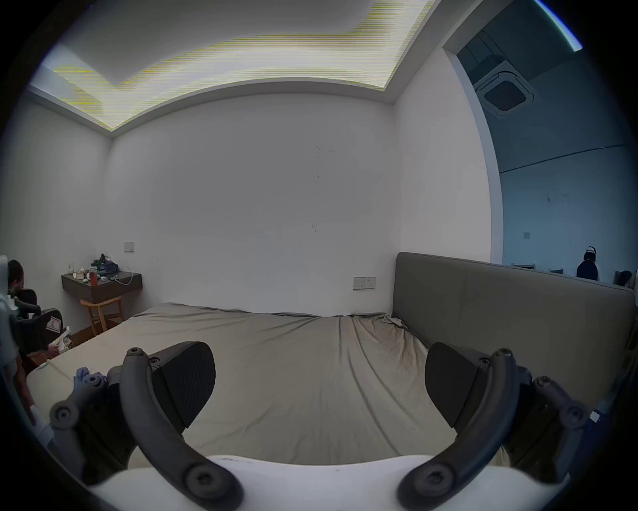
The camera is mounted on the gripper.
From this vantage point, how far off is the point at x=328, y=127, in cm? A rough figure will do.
128 centimetres
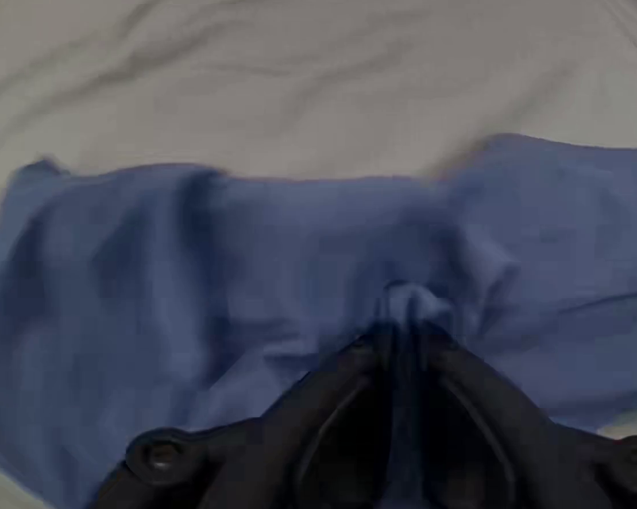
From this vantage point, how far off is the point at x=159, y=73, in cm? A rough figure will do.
18 centimetres
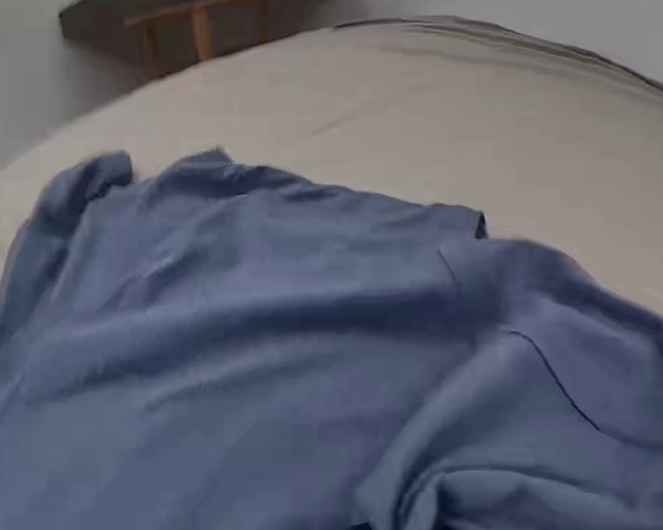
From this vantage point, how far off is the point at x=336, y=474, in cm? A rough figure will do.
13 centimetres
